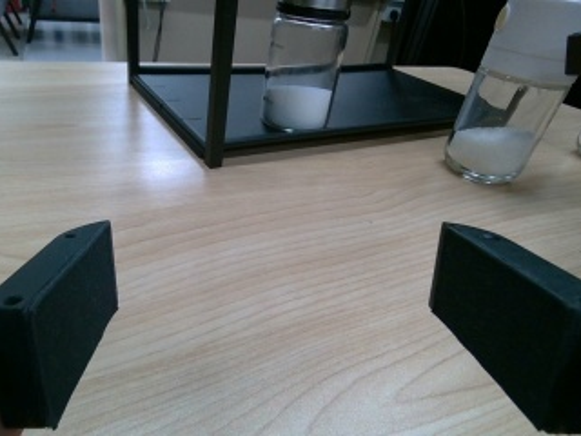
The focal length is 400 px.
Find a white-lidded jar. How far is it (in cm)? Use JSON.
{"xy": [521, 84], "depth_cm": 26.6}
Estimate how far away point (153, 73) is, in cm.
41.6
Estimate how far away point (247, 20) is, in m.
1.570
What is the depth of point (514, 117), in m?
0.278
